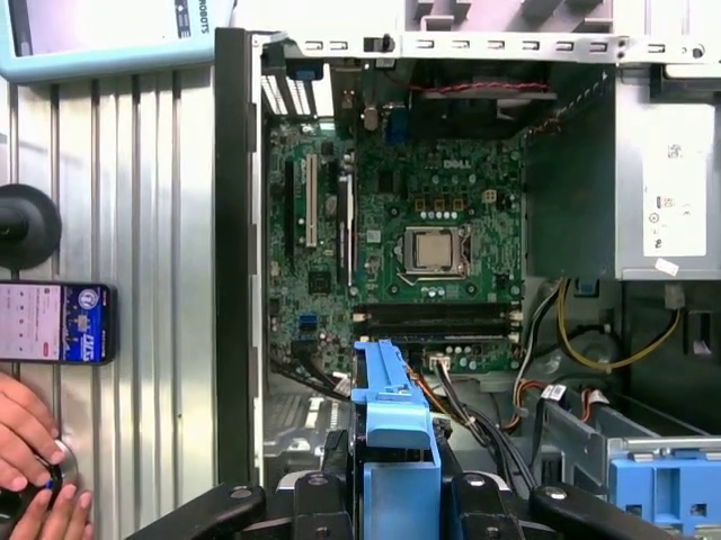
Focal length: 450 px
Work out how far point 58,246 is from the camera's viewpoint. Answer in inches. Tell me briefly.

The range from the camera to point 58,246 is 17.1 in.

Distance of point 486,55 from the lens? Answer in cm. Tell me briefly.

Point 486,55 sits 27.3 cm from the camera.

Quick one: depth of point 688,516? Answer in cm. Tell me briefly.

Looking through the camera, point 688,516 is about 28.2 cm away.

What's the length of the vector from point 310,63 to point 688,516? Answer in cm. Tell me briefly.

As the crow flies, point 310,63 to point 688,516 is 37.7 cm.

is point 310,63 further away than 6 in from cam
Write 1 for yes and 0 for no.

1

